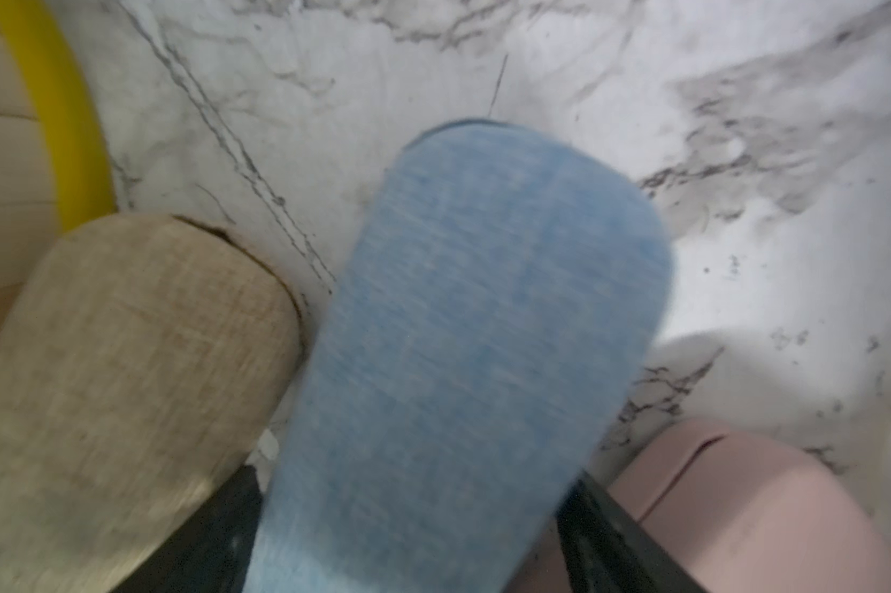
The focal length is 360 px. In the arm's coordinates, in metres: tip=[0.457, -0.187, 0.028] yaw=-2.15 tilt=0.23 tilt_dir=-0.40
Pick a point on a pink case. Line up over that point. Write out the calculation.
Pink case: at (746, 509)
Where the gripper would land: (399, 439)
Gap right in the image ≈ 0.074 m
Gap up in the image ≈ 0.009 m (measured in the arm's xy plane; from this camera angle, the point appears below the landing spot)
Image right, in the arm's axes = (cos(yaw), sin(yaw)) = (cos(-2.15), sin(-2.15)) = (-0.547, -0.837)
Image up, in the arm's axes = (-sin(yaw), cos(yaw)) = (0.837, -0.547)
Move = gap right × image right + gap up × image up = 0.074 × (-0.547, -0.837) + 0.009 × (0.837, -0.547) = (-0.033, -0.067) m
Target = tip + move = (0.457, -0.187) + (-0.033, -0.067) = (0.424, -0.254) m
Length of the move = √((-0.033)² + (-0.067)²) = 0.075 m
Lined up before the move (within 0.02 m)? 0.075 ≥ 0.02, so no
